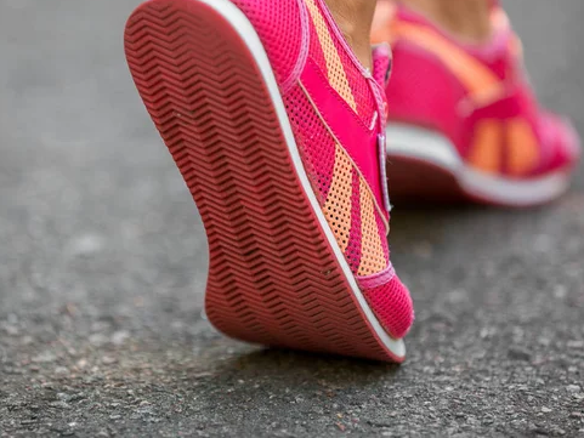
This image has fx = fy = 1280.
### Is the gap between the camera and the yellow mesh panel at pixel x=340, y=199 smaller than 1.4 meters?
yes

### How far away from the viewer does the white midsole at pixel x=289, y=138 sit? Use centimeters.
66.5 centimeters

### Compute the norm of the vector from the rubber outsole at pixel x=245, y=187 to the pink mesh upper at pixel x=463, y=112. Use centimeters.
35.5 centimeters

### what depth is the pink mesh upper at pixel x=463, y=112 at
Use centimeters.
98.4 centimeters

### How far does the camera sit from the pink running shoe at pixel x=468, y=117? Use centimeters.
99.0 centimeters

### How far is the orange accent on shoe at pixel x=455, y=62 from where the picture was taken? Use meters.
0.968 meters

